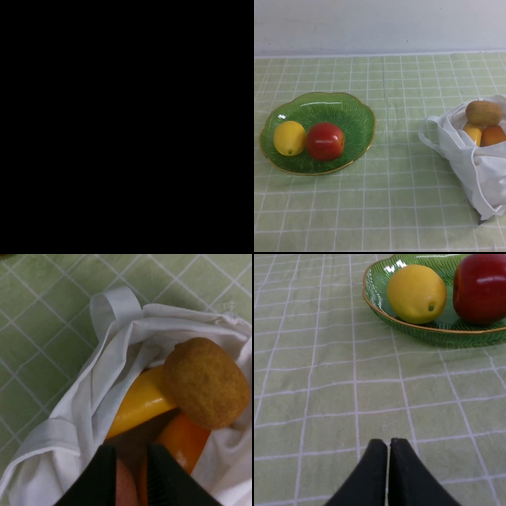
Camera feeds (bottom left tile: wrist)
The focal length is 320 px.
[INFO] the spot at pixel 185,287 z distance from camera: 31.7 cm
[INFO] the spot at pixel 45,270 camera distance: 31.3 cm
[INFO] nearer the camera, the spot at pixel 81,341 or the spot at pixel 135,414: the spot at pixel 135,414
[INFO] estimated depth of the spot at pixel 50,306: 30.9 cm
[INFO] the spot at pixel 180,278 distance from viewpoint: 31.7 cm
